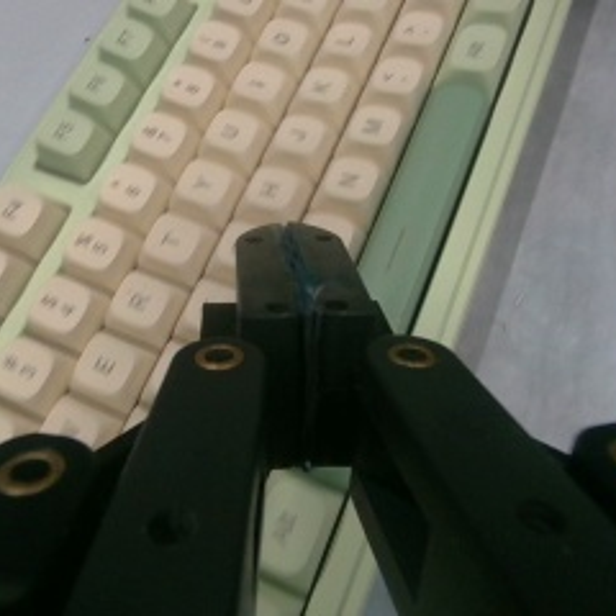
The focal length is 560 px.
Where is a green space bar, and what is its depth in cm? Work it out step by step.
Pixel: (437, 160)
Edges: (390, 187), (453, 210)
Apparent size = √((453 - 390)² + (210 - 187)²) = 67 px
True size ≈ 1.7 cm
Depth = focal length · true size / apparent size = 560 · 1.7 / 67 = 14.2 cm
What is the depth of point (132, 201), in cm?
15.4
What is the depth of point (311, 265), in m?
0.098
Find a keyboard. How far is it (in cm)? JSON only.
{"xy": [247, 114], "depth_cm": 16.2}
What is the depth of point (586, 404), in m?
0.145
